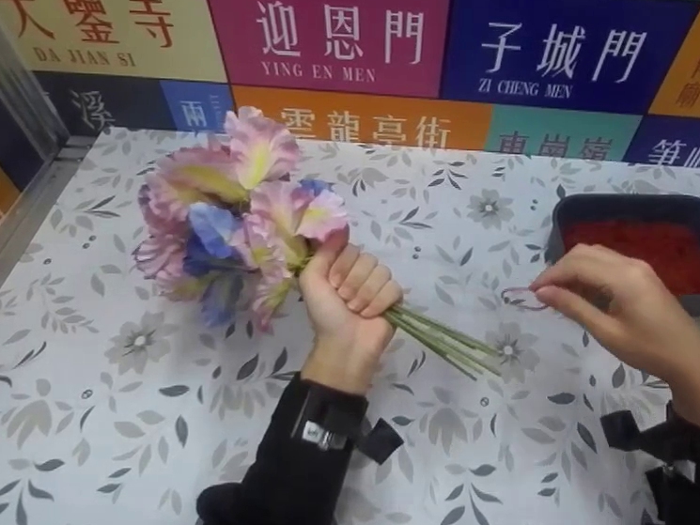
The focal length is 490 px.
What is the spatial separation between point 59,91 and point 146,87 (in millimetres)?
130

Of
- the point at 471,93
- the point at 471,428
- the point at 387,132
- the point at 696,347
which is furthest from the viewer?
the point at 387,132

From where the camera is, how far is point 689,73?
61.1cm

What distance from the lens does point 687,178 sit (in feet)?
2.329

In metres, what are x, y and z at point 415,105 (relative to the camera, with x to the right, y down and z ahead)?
(0.096, -0.232, 0.718)

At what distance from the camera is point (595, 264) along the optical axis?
36.4 centimetres

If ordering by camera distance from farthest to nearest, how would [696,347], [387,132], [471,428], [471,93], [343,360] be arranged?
[387,132] → [471,93] → [471,428] → [343,360] → [696,347]

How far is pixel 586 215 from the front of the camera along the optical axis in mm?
629

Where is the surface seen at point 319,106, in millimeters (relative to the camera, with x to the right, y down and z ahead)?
(-44, -232, 744)

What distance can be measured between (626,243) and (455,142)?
0.294 m

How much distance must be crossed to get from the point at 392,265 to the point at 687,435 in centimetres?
37.5

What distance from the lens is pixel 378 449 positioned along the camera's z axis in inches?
14.81

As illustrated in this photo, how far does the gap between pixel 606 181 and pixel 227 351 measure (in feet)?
1.932

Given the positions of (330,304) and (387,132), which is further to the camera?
(387,132)

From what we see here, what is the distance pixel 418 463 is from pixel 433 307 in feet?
0.592

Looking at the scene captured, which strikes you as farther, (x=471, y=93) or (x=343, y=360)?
(x=471, y=93)

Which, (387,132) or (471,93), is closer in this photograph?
(471,93)

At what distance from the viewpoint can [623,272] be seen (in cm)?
34.7

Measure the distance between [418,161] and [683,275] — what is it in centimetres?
39.8

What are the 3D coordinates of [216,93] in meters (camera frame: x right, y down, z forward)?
(-0.191, -0.246, 0.745)

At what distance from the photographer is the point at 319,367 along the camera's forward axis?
1.370 ft

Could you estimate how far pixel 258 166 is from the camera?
45.8 cm

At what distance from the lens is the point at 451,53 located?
64.3 centimetres
